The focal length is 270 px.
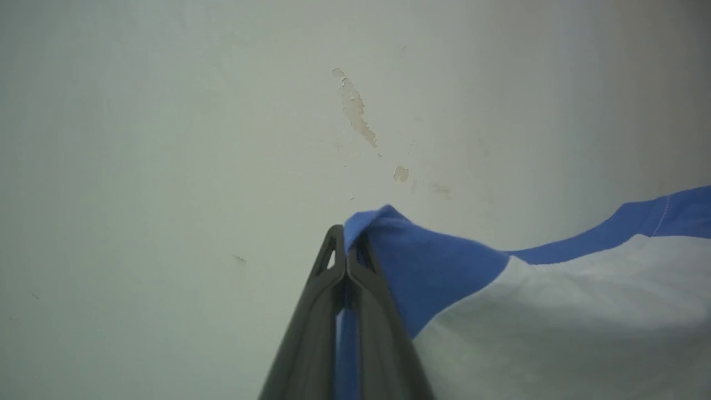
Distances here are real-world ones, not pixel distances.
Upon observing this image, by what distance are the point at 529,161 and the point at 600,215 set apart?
112 millimetres

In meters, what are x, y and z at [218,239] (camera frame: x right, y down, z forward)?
(-0.126, 0.024, 0.249)

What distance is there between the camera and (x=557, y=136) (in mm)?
289

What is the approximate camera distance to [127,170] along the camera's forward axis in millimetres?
237

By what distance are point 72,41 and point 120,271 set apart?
0.688 feet

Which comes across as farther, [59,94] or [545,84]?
[545,84]

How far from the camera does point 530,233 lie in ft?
0.948

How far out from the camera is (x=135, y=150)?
0.236m

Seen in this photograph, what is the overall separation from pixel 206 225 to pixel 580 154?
1.293ft

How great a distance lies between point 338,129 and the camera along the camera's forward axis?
25.7 cm

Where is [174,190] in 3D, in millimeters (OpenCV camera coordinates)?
(-163, -20, 242)

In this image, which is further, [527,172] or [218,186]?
[527,172]

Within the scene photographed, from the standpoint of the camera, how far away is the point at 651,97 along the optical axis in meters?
0.306

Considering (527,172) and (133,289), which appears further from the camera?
(527,172)

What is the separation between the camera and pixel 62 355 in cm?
23.7

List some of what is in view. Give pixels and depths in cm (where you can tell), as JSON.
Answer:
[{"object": "shirt", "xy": [555, 311]}, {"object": "pale wall", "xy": [166, 138], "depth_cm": 23.9}]

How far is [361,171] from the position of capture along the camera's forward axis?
26.2 cm

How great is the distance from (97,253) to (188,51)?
199 millimetres
